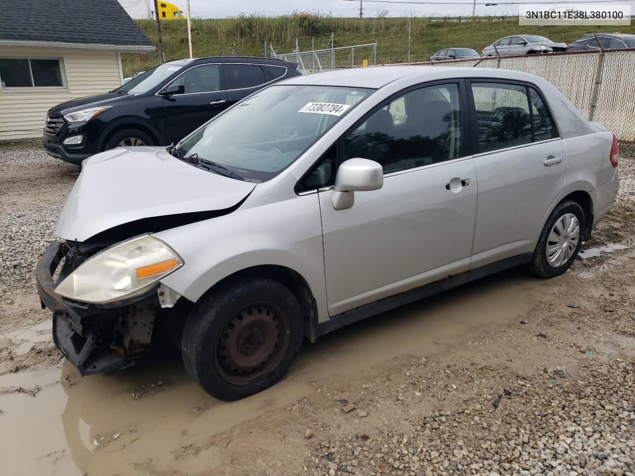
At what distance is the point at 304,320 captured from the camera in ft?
10.3

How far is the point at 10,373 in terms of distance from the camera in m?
3.24

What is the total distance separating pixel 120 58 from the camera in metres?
15.3

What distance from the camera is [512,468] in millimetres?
2438

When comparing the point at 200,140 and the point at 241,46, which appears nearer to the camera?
the point at 200,140

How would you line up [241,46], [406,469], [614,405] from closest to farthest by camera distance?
[406,469], [614,405], [241,46]

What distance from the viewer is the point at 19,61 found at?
45.9 feet

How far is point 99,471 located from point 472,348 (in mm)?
2376

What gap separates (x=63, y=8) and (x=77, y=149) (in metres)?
9.97

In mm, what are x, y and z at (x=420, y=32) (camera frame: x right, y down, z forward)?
(7029, -14007, 35031)

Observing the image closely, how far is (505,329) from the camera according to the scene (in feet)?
12.3

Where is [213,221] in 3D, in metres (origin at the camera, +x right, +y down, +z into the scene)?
(-0.54, -0.09, 2.69)

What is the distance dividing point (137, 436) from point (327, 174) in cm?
177

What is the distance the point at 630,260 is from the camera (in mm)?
5031

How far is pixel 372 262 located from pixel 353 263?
0.51 ft

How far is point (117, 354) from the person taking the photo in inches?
107

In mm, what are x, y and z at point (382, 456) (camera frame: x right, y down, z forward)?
(321, 1075, 2523)

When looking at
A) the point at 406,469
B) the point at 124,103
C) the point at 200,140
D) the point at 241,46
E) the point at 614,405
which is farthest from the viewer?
the point at 241,46

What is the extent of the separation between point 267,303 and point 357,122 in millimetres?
1231

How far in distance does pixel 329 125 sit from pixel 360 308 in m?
1.18

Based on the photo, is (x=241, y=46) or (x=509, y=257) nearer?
(x=509, y=257)

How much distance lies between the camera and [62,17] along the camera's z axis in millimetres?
14914

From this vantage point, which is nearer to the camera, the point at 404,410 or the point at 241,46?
the point at 404,410
